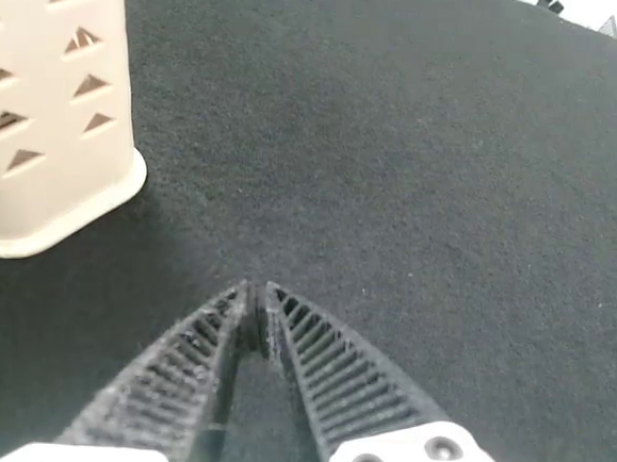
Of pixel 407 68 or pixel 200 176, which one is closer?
pixel 200 176

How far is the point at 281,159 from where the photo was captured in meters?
0.24

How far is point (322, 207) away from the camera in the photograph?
0.746 feet

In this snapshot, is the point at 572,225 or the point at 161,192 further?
the point at 572,225

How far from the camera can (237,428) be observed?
0.17 m

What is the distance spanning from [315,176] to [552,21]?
0.27 m

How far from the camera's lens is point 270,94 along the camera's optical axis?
0.26m

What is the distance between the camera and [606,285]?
24.1 cm

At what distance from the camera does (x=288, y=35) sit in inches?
11.51

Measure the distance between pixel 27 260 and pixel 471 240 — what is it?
0.19 m

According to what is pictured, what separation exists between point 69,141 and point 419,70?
0.706 ft

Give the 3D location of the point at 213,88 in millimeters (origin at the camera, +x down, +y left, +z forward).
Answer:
(-75, 50, 254)

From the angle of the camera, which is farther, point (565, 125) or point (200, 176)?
point (565, 125)

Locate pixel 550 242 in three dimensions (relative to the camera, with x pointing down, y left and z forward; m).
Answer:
(0.006, -0.122, 0.248)

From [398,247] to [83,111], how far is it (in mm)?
141

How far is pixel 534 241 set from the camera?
24.6cm

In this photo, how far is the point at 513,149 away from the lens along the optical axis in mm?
281

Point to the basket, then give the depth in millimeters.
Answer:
[46, 145], 157 millimeters
